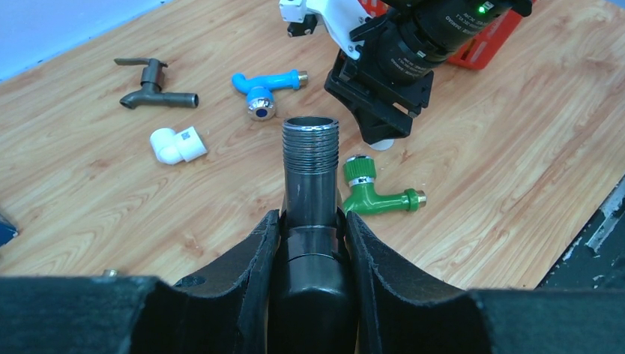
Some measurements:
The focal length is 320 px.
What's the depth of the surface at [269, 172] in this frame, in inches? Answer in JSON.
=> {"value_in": 16.3}
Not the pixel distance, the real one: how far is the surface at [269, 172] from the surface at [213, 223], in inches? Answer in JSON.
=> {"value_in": 3.6}
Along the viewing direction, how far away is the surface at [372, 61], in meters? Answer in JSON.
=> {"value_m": 0.292}
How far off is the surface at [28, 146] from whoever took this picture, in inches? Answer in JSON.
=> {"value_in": 17.4}
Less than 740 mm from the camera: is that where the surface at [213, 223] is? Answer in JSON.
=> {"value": true}
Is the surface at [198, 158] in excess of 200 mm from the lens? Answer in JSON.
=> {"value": true}
